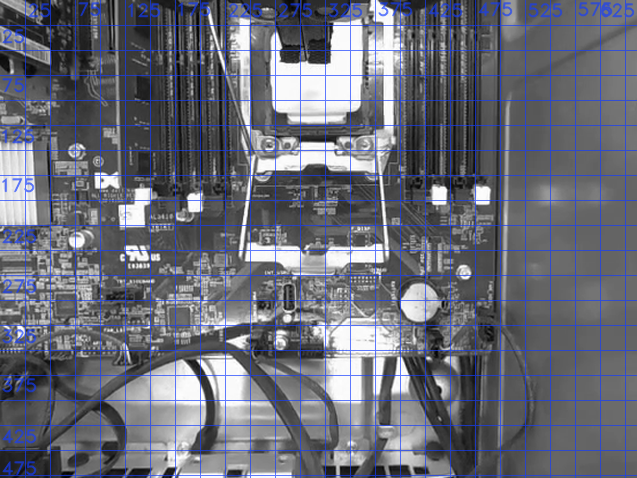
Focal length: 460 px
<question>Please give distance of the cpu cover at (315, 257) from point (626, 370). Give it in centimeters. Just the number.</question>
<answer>13.6</answer>
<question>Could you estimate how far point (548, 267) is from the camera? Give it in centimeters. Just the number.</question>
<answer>18.2</answer>
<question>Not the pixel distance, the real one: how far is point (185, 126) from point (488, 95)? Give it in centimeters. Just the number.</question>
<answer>15.0</answer>
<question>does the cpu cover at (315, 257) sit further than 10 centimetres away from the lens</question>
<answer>Yes.</answer>
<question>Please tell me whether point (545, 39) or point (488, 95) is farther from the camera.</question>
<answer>point (488, 95)</answer>
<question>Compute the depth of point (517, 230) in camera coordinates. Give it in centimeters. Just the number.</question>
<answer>21.2</answer>
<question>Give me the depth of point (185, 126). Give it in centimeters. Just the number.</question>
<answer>22.4</answer>
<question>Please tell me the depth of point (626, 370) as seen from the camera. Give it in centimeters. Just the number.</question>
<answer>13.0</answer>
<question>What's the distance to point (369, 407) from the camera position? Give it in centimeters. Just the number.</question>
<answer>25.7</answer>
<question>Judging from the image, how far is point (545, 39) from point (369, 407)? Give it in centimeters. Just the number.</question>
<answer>20.2</answer>
